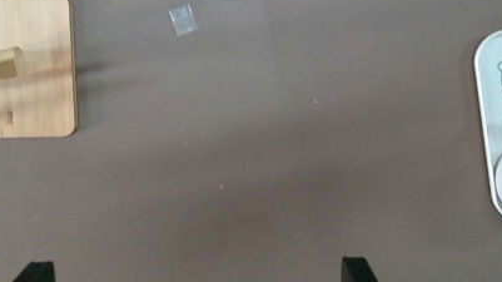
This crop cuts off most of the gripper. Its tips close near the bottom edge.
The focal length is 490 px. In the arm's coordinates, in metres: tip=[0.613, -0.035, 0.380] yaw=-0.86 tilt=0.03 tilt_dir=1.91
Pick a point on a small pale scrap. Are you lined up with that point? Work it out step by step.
Small pale scrap: pixel (182, 15)
Spot straight below the gripper: (232, 115)
Error right in the picture ~ -0.053 m
Error up in the picture ~ 0.113 m
Picture right, in the arm's axes = (cos(yaw), sin(yaw)) = (cos(-0.86), sin(-0.86)) = (0.652, -0.758)
Picture up, in the arm's axes = (-sin(yaw), cos(yaw)) = (0.758, 0.652)
Move = error right * picture right + error up * picture up = -0.053 * (0.652, -0.758) + 0.113 * (0.758, 0.652) = (0.051, 0.114) m
Goal = tip + move = (0.613, -0.035) + (0.051, 0.114) = (0.664, 0.079) m
Distance to move = sqrt(0.051**2 + 0.114**2) = 0.125 m
Lined up (within 0.02 m)? 0.125 >= 0.02, so no
